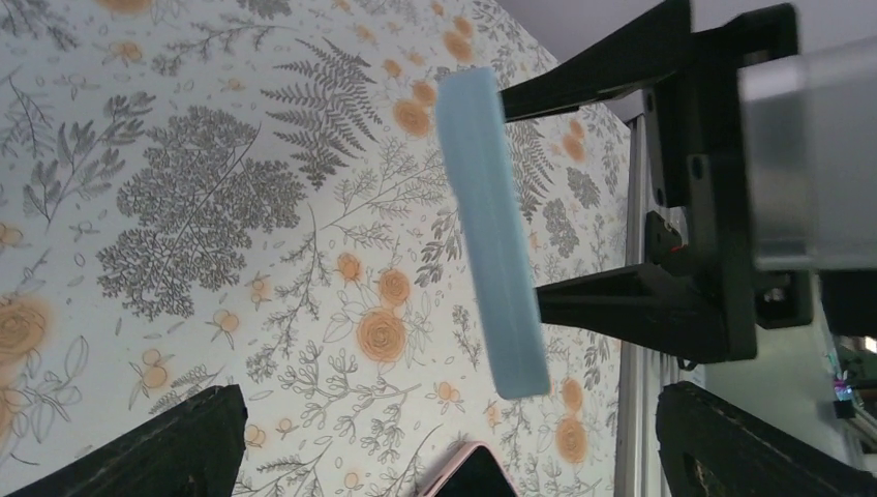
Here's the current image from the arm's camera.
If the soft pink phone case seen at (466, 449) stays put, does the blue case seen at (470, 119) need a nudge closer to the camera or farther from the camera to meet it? farther
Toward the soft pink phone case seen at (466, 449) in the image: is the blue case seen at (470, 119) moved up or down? down
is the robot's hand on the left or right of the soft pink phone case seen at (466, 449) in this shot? left
